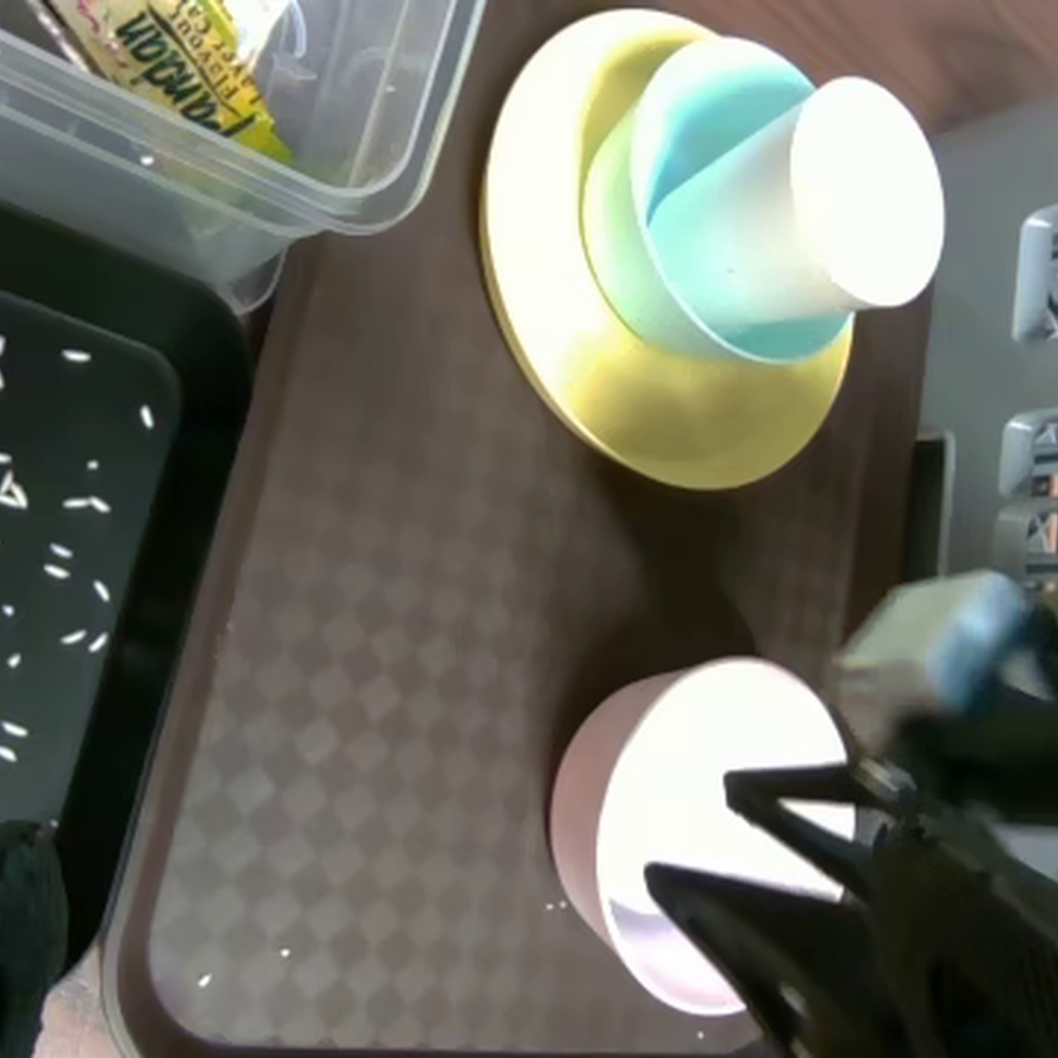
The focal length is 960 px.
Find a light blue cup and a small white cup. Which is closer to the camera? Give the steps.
Light blue cup: at (727, 86), depth ≈ 35.6 cm
Small white cup: at (797, 233), depth ≈ 29.9 cm
Compare the depths: 29.9 < 35.6
Answer: small white cup
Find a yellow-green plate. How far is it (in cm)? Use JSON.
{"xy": [700, 421], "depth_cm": 38.5}
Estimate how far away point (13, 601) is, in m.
0.262
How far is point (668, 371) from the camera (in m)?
0.383
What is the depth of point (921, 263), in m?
0.326
